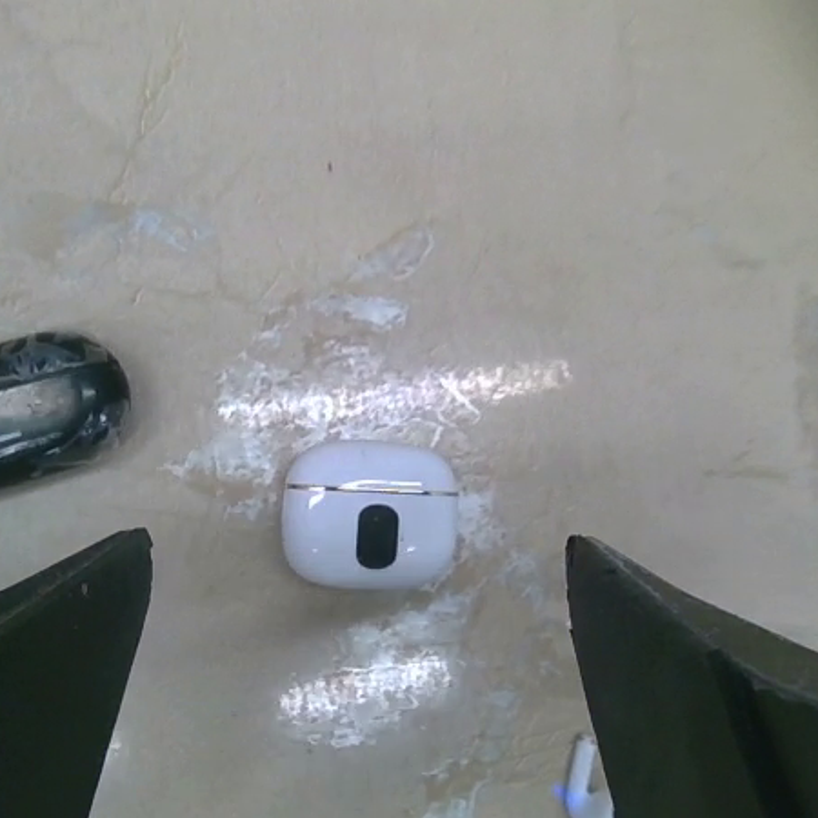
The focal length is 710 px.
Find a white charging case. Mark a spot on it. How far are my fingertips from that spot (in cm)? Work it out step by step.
Where the fingertips would meet: at (355, 548), depth ~ 14.8 cm
White charging case: at (369, 506), depth ~ 20.7 cm
Forward = object depth - fingertip depth = 20.7 - 14.8 = 5.9 cm
Right of the fingertips ~ 0.1 cm
Down from the fingertips ~ -0.3 cm
Distance = sqrt(forward**2 + right**2 + down**2) = sqrt(5.9**2 + 0.1**2 + (-0.3)**2) = 5.9 cm
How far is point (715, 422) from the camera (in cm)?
25.9
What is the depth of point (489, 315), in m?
0.244
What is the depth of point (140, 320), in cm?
22.0
